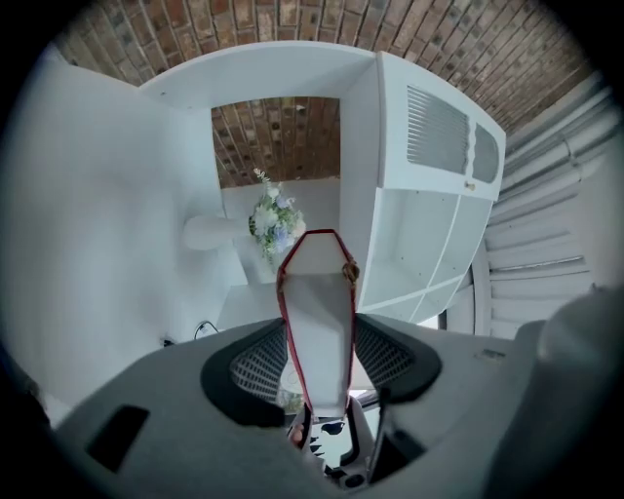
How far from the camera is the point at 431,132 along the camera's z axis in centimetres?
23.3

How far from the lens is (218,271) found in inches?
20.63

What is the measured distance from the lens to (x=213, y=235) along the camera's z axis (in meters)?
0.36

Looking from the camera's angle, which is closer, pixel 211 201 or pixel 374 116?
pixel 374 116

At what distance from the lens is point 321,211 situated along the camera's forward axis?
3.240ft

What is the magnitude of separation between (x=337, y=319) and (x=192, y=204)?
1.735ft

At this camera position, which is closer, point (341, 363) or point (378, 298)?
point (341, 363)

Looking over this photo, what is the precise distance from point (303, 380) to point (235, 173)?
104.4 centimetres

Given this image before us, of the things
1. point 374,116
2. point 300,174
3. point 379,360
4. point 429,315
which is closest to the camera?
point 379,360

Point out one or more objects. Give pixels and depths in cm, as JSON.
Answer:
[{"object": "book", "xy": [317, 313], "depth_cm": 9.0}]

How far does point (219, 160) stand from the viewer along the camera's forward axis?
665mm

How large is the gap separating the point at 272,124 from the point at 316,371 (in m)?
0.81

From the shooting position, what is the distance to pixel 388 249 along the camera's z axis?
68.3cm

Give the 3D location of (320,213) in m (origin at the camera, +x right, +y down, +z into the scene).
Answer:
(0.034, -0.230, 0.985)

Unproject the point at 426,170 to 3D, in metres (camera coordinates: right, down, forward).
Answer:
(0.259, -0.181, 0.271)

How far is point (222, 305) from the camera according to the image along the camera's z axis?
20.03 inches

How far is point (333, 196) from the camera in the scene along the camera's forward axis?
101.4cm

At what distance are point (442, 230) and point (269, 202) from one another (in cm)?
57.4
